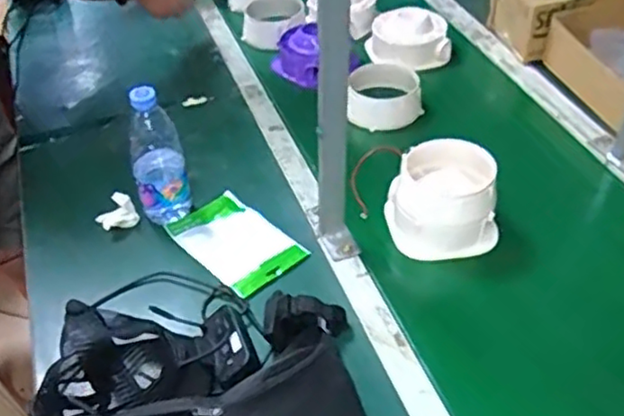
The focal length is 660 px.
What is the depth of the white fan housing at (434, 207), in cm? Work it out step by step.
Endpoints: (441, 138), (441, 261)
Actual size ≈ 16.1 cm
Apparent size = 261 − 138 = 123 px
Depth = focal length × actual size ÷ apparent size = 660 × 16.1 ÷ 123 = 86.4 cm
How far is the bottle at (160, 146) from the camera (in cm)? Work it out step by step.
Endpoints: (142, 84), (168, 224)
Actual size ≈ 19.2 cm
Apparent size = √((168 − 142)² + (224 − 84)²) = 142 px
Depth = focal length × actual size ÷ apparent size = 660 × 19.2 ÷ 142 = 89.2 cm
